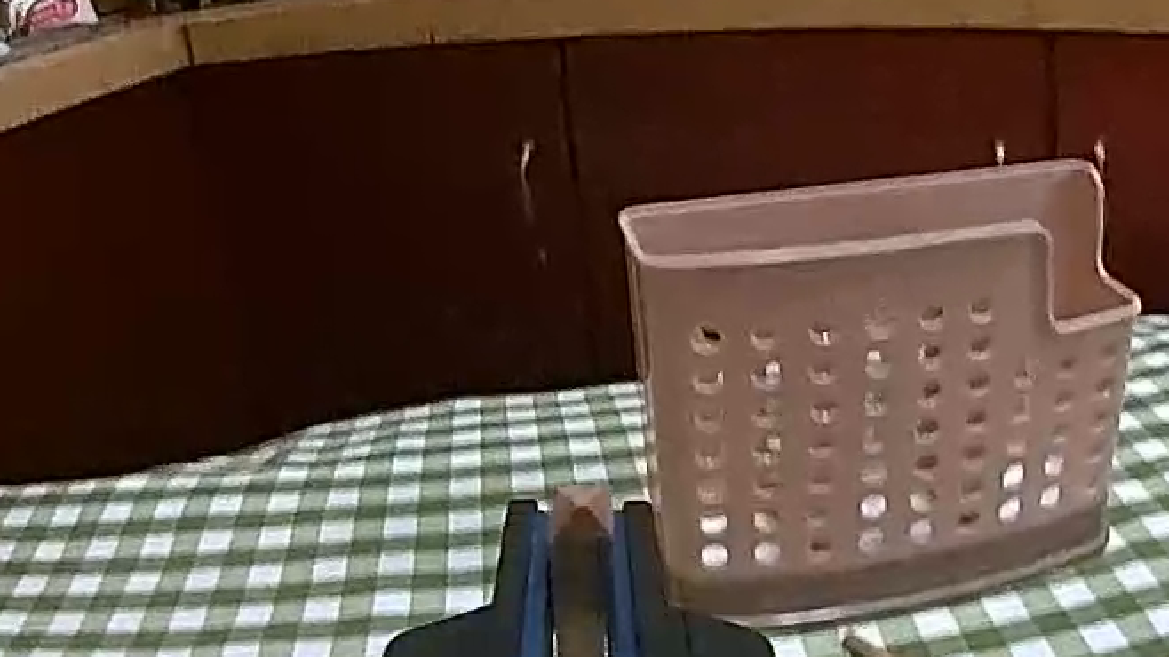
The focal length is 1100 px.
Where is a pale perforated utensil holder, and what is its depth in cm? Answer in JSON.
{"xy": [876, 389], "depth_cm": 35.2}
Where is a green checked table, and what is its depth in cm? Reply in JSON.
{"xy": [87, 647], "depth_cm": 39.3}
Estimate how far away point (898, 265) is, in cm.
33.5
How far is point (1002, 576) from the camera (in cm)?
38.5
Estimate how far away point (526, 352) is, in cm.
92.2
